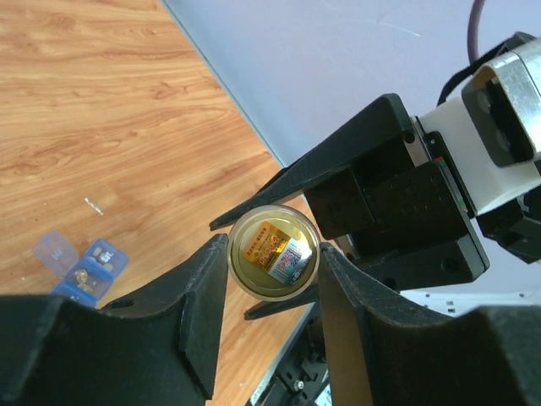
Compute the depth of pixel <265, 121> in camera coordinates. Roughly is fine. Spell it out.
Answer: seventy-seven centimetres
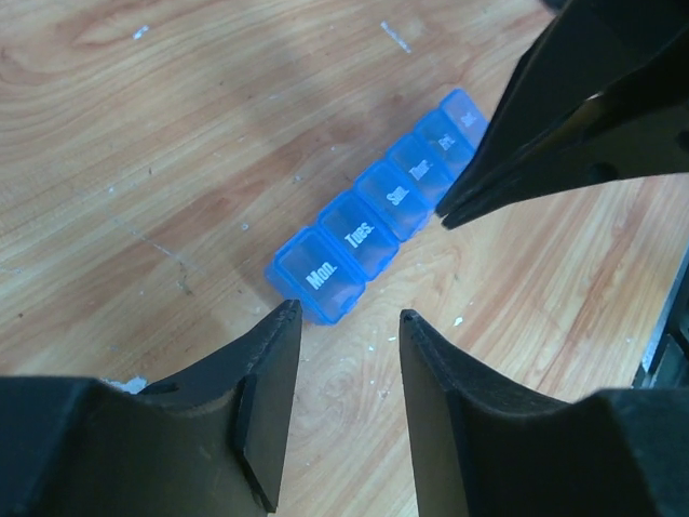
Compute the depth of pixel <627, 210> in camera coordinates. Roughly is fine. Spell it out.
Answer: thirty-five centimetres
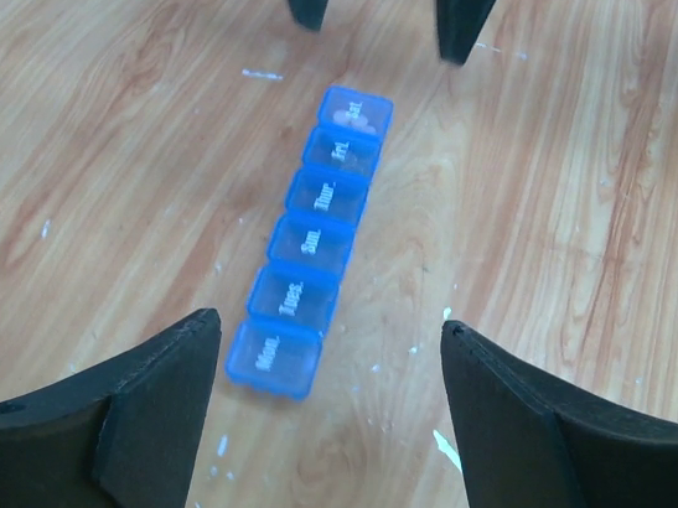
Compute the depth of pixel <21, 166> in camera coordinates. Roughly is fine. Spell it out.
Answer: twenty-seven centimetres
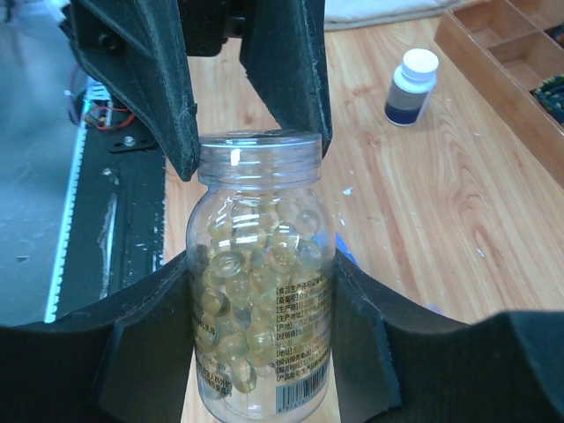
Compute the depth of pixel <443, 152> in camera coordinates. Roughly is fine. Spell it out.
Answer: forty-three centimetres
